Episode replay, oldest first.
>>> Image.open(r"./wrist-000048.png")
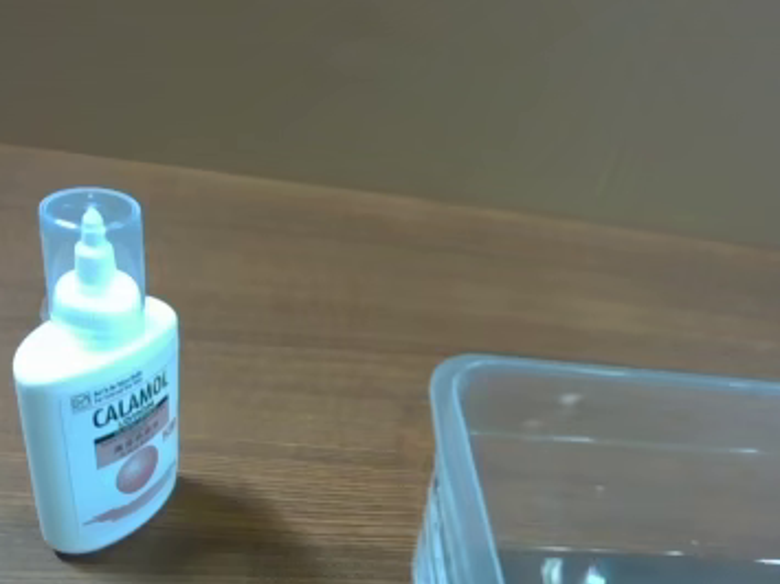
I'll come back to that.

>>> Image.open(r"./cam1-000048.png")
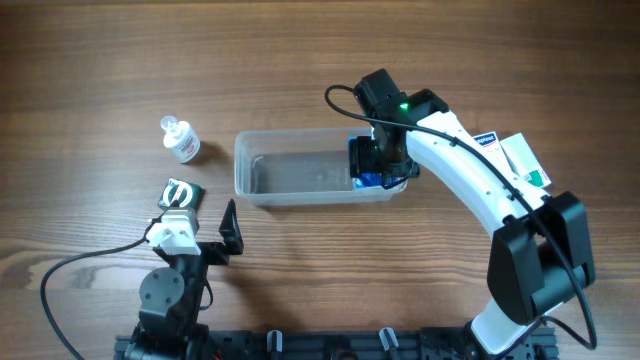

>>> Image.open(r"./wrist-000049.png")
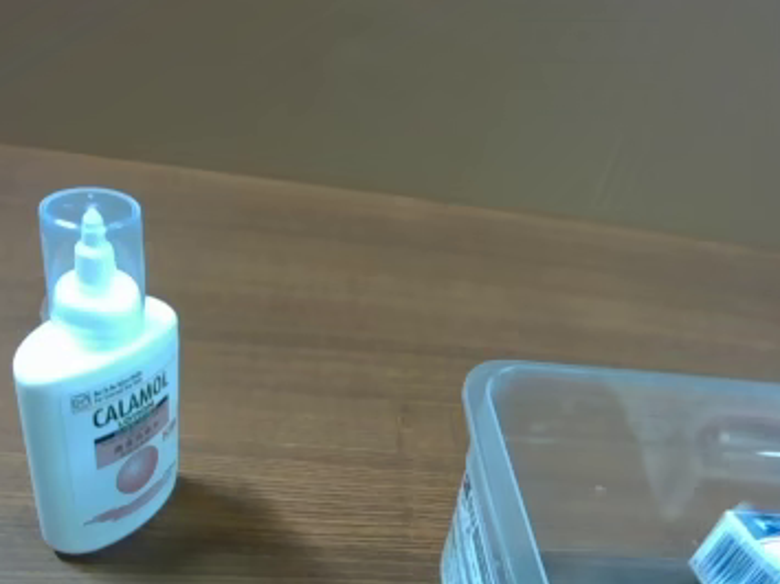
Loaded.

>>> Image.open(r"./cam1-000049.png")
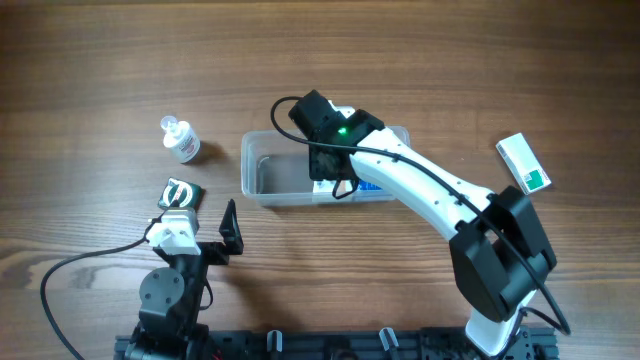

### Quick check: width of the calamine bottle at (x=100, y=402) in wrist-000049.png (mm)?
54 mm

